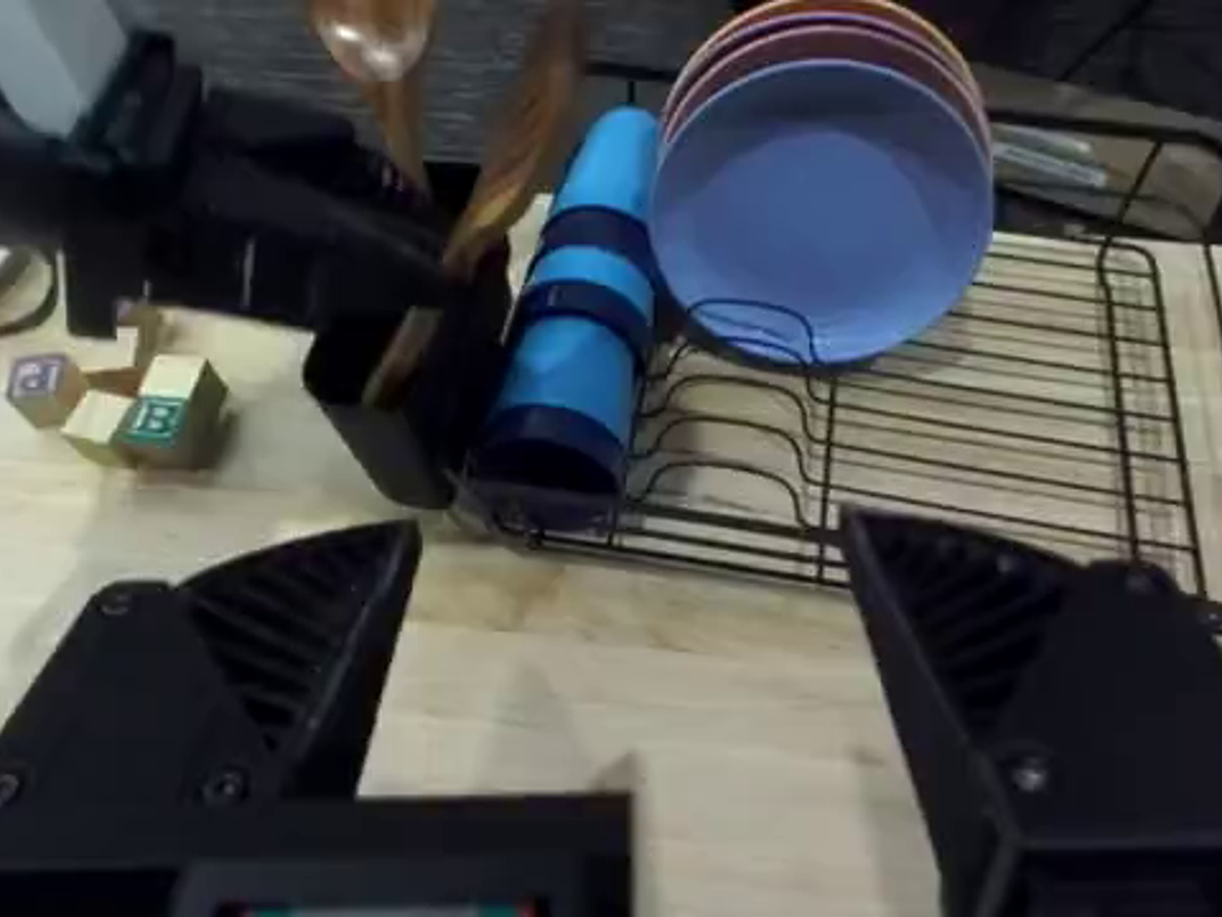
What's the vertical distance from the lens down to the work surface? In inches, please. Around 18 inches
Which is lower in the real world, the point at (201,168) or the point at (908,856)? The point at (908,856)
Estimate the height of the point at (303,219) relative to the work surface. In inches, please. Around 10 inches
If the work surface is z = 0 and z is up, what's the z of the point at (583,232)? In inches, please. Around 4 inches
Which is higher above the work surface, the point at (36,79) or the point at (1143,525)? The point at (36,79)
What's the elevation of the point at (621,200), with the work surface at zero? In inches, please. Around 4 inches
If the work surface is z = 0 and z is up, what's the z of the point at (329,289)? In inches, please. Around 8 inches
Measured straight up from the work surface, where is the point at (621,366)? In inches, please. Around 3 inches
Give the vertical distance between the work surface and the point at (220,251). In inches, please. Around 9 inches
